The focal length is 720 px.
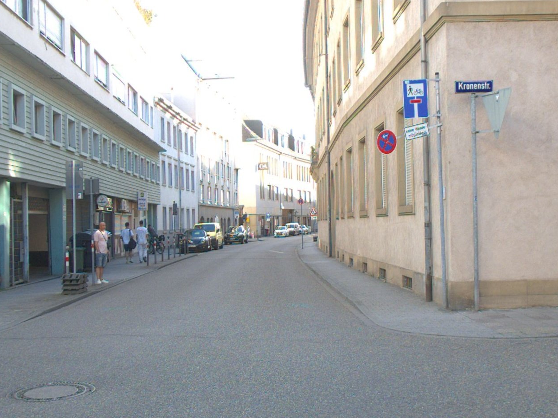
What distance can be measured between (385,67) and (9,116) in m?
10.4

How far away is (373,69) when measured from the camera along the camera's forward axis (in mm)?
19632

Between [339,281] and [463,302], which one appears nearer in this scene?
[463,302]

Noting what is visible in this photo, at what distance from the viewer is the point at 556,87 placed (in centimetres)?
1238

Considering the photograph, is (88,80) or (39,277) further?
(88,80)

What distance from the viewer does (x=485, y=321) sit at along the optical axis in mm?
10954

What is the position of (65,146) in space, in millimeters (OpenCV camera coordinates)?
(-7557, -2092, 25305)

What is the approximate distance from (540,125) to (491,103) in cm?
128

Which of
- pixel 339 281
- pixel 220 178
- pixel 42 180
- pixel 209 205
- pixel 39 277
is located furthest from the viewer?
pixel 220 178

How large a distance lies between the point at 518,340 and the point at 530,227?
3658mm

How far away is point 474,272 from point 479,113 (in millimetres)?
2594

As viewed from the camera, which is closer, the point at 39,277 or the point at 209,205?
the point at 39,277

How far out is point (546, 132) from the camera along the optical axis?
1235cm

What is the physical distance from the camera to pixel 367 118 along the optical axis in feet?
68.6

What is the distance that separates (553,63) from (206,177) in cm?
5634

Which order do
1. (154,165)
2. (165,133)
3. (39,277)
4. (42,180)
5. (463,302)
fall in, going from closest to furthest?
(463,302)
(42,180)
(39,277)
(154,165)
(165,133)

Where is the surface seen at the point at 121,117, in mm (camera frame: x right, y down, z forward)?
(-8096, -4461, 36883)

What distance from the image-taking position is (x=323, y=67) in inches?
1445

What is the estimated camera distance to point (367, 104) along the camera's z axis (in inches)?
812

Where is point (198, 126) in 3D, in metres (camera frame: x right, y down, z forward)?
(-7.19, -7.04, 64.09)

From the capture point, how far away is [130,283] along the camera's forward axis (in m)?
21.1

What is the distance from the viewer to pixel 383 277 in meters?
19.0

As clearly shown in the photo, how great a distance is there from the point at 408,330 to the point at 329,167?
24.5 m
